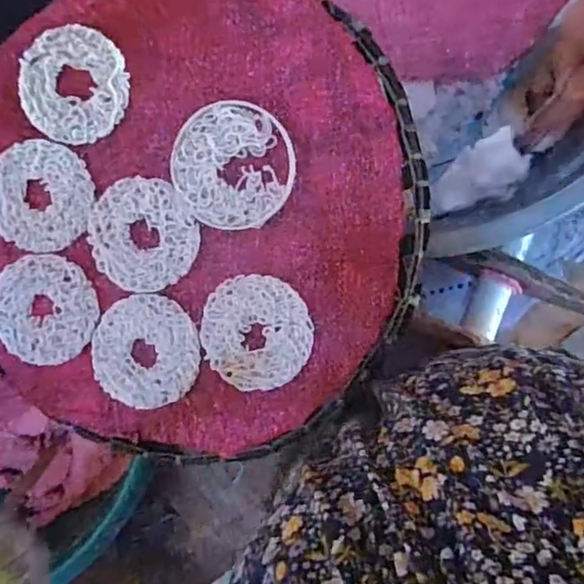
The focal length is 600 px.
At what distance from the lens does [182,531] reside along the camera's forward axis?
649 millimetres

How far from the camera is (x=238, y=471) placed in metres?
0.631

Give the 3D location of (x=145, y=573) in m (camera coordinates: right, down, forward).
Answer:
(-0.158, 0.305, 0.661)

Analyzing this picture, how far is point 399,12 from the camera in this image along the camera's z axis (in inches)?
19.08

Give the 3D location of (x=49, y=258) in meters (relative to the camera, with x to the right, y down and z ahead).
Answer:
(-0.182, -0.025, 0.454)

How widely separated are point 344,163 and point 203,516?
42.1 cm

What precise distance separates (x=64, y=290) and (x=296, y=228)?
0.595 feet

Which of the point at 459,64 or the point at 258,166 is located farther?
the point at 459,64

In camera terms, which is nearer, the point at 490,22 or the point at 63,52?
the point at 63,52

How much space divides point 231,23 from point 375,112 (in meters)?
0.120

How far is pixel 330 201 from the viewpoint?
1.364 ft

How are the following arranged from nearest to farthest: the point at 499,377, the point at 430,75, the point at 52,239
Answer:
the point at 499,377 → the point at 52,239 → the point at 430,75

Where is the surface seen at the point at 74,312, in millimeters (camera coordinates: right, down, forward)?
(-162, 15, 453)

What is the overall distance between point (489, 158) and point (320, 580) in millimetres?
304

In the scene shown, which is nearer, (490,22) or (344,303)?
(344,303)

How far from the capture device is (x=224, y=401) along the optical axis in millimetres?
437

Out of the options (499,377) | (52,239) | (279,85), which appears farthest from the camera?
(52,239)

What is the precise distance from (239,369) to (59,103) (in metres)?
0.236

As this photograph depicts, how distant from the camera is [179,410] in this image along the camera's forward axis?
44.6cm

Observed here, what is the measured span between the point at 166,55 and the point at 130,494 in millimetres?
337

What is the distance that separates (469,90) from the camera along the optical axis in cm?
52.1

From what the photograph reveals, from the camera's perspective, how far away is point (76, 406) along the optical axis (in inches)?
18.26

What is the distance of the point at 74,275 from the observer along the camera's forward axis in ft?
1.483
